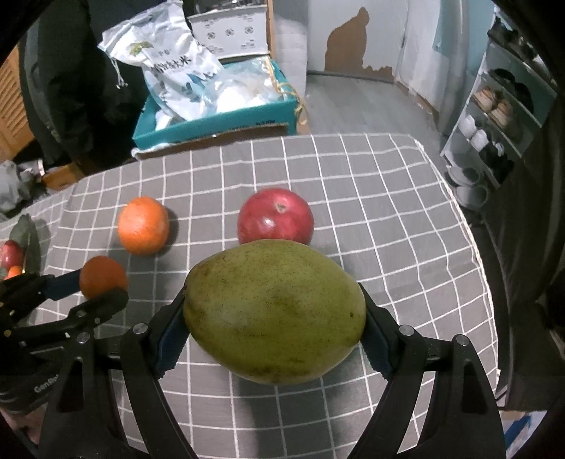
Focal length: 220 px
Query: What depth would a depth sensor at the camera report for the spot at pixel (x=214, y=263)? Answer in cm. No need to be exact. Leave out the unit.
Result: 9
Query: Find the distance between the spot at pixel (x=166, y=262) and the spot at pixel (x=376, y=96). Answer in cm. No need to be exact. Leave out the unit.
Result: 147
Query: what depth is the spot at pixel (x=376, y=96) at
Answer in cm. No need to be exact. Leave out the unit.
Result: 110
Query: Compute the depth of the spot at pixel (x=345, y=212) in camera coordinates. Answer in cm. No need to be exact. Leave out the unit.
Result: 24
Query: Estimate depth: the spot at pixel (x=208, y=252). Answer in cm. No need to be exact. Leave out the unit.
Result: 23
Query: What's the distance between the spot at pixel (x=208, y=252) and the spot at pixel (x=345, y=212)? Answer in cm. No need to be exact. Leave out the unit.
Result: 16
